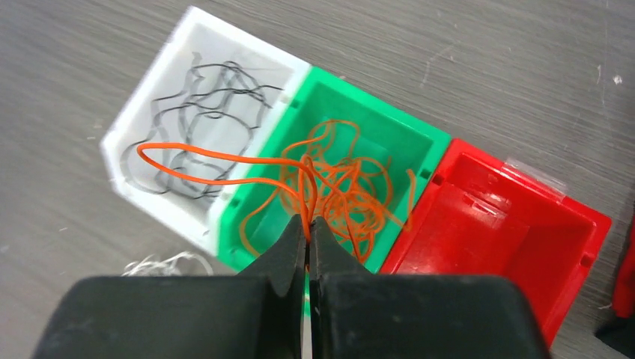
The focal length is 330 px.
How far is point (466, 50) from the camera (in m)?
0.325
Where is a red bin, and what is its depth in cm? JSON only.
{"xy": [499, 226], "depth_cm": 29.6}
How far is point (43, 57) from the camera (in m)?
0.373
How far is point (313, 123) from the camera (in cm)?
30.2
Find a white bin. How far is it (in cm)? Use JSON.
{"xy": [206, 41], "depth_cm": 28.5}
